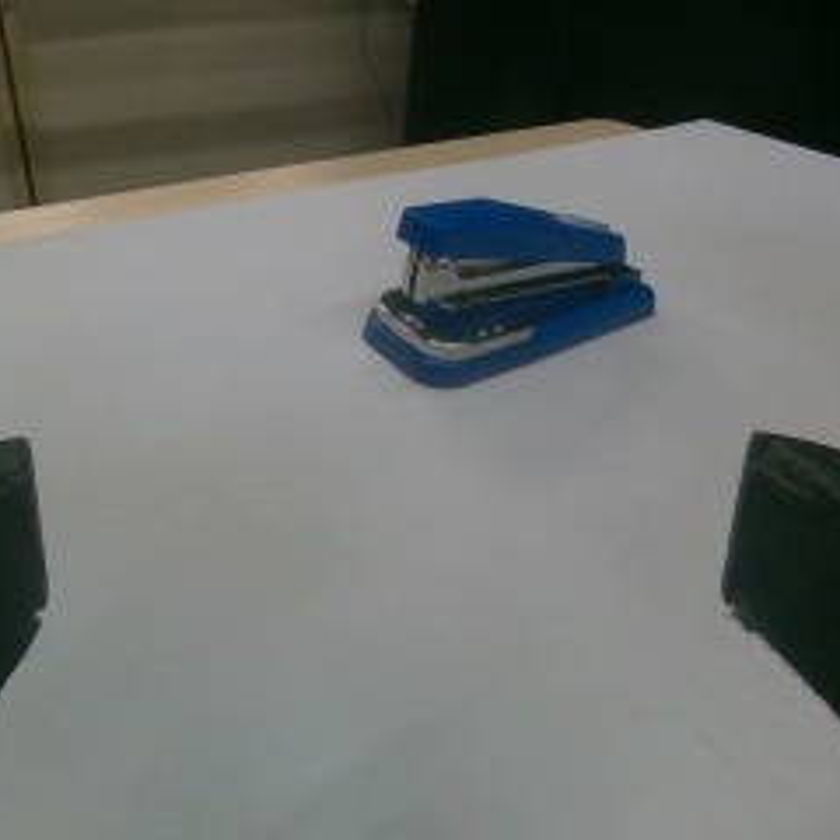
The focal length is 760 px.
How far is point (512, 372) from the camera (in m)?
0.30
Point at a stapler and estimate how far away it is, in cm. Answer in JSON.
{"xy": [523, 285], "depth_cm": 31.2}
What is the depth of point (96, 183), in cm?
150.2
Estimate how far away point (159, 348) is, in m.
0.31
